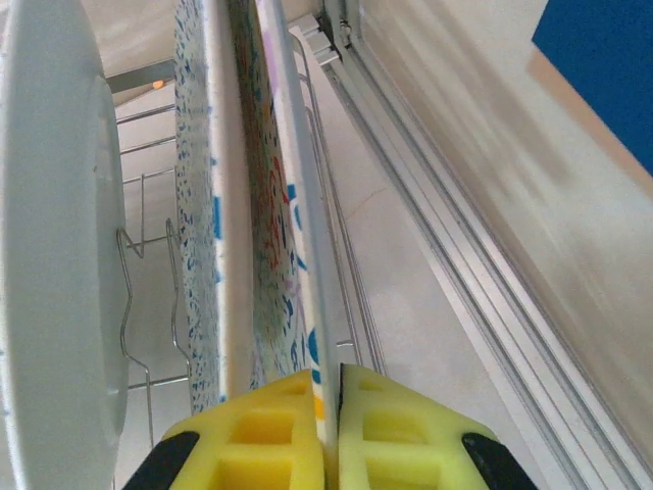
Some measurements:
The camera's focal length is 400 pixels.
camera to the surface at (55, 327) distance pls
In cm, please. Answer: ~10.3 cm
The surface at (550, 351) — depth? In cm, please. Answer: ~28.5 cm
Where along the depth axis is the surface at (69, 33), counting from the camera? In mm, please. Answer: ~127 mm
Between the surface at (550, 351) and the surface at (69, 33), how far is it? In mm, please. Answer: ~324 mm
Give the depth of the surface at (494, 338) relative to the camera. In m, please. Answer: ~0.285 m
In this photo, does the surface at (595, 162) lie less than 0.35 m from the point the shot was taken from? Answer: yes
